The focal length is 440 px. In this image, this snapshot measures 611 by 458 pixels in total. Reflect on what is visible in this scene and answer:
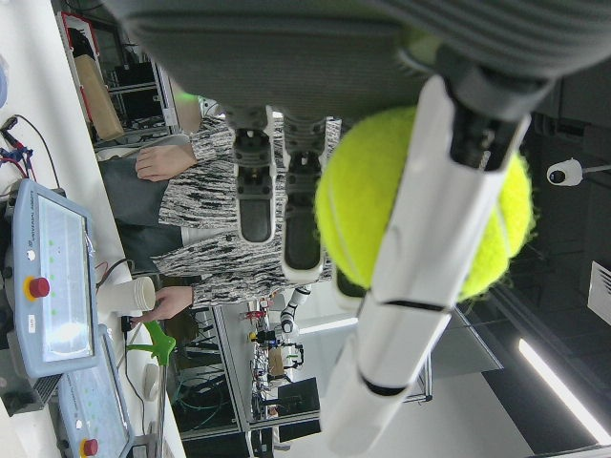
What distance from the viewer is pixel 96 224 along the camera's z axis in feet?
3.638

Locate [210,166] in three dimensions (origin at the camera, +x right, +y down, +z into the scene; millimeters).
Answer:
(-263, -166, 1204)

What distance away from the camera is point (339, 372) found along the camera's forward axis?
100 mm

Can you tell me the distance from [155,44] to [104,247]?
3.812 feet

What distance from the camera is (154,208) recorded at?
4.010 ft

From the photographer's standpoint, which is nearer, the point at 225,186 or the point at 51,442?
the point at 51,442

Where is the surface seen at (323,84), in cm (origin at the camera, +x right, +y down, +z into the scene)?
(0.3, -2.8, 8.8)

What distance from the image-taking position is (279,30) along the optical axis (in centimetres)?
7.5

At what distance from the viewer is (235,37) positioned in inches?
3.07

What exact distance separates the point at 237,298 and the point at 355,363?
1.274 meters

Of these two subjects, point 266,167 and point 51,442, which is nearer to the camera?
point 266,167

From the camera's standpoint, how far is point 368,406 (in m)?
0.093

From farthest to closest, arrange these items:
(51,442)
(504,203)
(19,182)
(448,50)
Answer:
(51,442) > (19,182) > (504,203) > (448,50)

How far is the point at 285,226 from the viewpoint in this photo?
186 mm

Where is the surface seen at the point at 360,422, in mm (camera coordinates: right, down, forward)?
(12, 43, 97)

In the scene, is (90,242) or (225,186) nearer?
(90,242)

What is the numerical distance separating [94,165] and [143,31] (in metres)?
1.193

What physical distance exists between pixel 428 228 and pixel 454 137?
1.6 centimetres

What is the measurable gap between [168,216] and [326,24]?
3.932 ft

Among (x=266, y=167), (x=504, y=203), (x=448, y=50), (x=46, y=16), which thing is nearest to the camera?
(x=448, y=50)

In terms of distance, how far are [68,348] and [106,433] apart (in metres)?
0.310

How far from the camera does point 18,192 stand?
66.5 centimetres

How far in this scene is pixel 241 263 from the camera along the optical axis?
4.245ft
